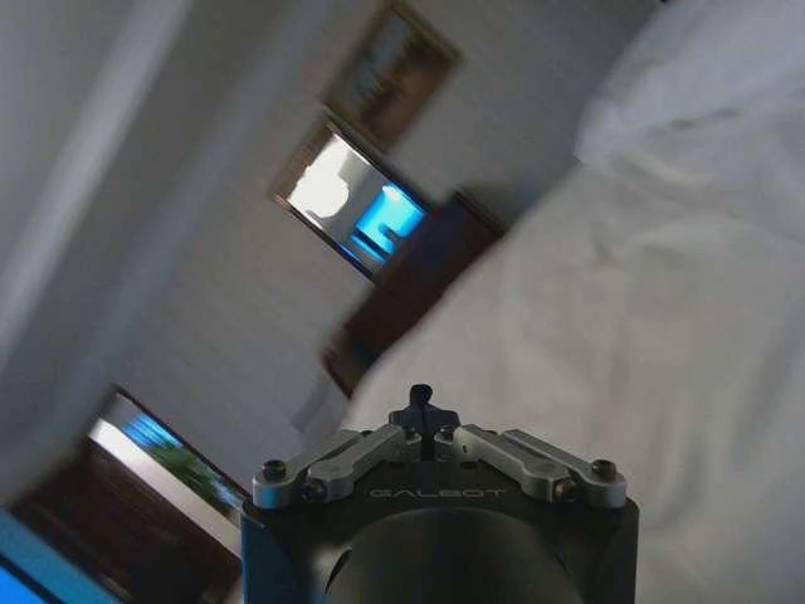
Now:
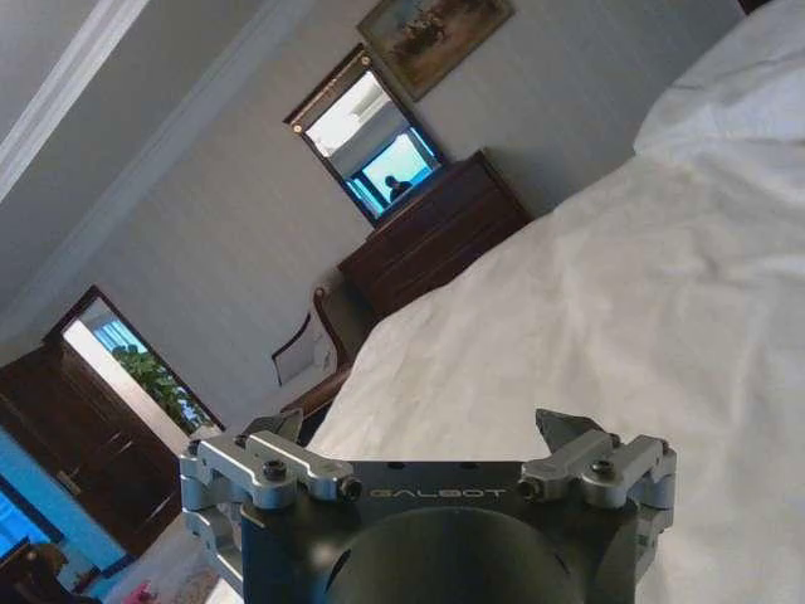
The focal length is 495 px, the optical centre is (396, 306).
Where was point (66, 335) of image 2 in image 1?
[95, 437]
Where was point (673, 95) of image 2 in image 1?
[594, 102]
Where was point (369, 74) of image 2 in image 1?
[336, 137]
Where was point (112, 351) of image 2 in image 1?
[143, 446]
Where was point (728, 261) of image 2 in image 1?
[615, 244]
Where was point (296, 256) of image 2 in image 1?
[302, 321]
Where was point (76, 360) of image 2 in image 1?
[109, 461]
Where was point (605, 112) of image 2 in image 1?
[568, 130]
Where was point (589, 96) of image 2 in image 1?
[549, 118]
